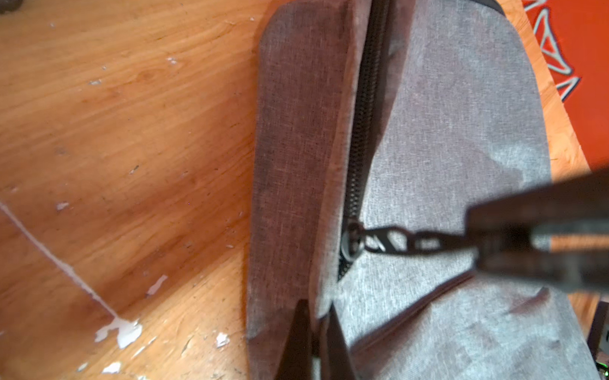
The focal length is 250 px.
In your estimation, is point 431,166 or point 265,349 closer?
point 265,349

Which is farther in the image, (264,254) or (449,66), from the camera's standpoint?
(449,66)

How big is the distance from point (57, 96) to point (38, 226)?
0.180 feet

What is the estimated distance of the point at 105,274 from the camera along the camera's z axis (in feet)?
0.401

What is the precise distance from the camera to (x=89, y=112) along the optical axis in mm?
122

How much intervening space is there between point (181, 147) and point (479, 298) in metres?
0.217

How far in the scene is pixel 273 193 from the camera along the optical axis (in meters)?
0.147

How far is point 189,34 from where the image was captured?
0.468 feet

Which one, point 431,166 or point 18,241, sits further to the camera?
point 431,166

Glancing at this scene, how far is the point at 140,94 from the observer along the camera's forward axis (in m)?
0.131

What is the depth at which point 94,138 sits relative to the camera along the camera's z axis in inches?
4.83

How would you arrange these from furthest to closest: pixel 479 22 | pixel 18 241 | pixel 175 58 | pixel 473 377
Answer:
1. pixel 479 22
2. pixel 473 377
3. pixel 175 58
4. pixel 18 241

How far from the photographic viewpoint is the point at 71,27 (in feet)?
0.395

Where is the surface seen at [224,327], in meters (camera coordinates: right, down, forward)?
(-0.042, 0.068, 0.142)

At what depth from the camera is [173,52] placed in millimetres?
139

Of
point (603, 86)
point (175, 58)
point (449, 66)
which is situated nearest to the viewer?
point (175, 58)

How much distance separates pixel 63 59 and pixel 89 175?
0.174 feet

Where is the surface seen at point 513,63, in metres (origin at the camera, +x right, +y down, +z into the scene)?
(0.209, -0.118, 0.235)

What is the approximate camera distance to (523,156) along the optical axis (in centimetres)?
23.1

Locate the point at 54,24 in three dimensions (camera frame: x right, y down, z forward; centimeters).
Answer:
(-11.8, -7.3, 11.8)

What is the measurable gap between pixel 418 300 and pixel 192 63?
0.189 metres

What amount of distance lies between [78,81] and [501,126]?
303 mm

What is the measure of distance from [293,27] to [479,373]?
24.4cm
